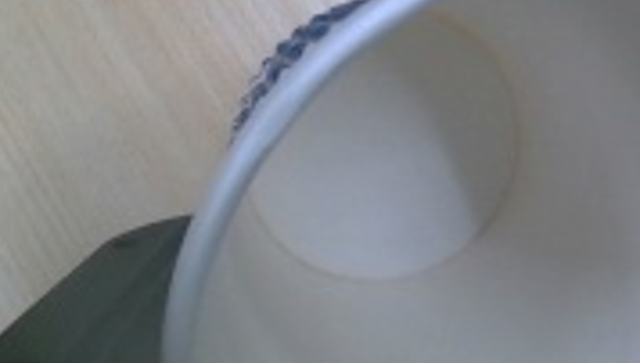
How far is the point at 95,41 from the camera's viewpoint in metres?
0.177

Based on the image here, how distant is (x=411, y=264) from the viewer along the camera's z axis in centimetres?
16.8

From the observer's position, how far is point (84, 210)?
0.571ft

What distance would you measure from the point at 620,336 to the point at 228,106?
98mm

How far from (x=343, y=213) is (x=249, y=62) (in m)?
0.039

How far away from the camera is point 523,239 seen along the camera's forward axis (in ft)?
0.508

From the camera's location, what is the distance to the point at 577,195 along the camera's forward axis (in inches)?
5.38

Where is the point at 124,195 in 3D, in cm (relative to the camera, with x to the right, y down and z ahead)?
(-4.0, 0.3, 17.4)

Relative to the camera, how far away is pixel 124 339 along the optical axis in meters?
0.074

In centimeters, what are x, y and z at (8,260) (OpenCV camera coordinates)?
(-6.3, 1.7, 17.4)

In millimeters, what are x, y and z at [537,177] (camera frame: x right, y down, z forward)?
(44, -1, 155)

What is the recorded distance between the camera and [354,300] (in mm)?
157

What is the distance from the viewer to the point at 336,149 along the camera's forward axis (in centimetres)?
16.8

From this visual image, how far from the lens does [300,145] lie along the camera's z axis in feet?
0.554
